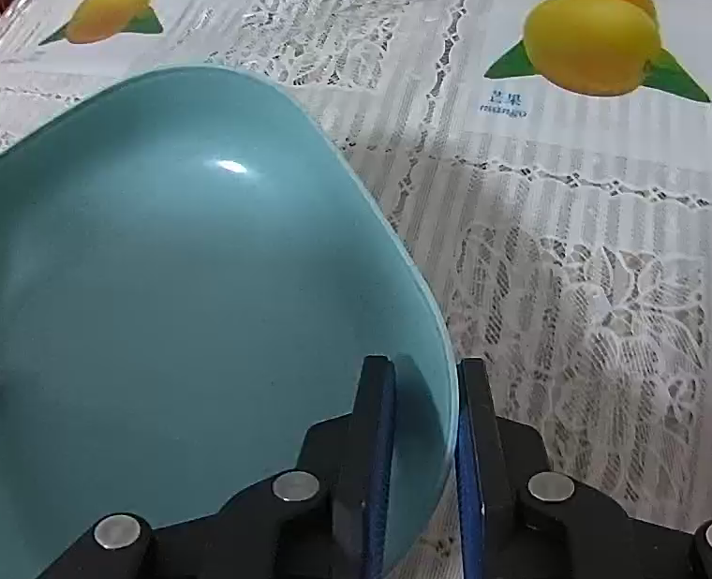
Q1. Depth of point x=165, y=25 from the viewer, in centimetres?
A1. Roughly 24.5 centimetres

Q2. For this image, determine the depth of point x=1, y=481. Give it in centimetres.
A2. Roughly 13.1 centimetres

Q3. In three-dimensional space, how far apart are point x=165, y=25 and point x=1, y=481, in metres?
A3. Roughly 0.211 metres

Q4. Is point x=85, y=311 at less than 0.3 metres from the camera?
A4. Yes

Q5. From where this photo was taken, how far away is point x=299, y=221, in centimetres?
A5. Roughly 14.7 centimetres

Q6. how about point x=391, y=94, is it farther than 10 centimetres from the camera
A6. Yes

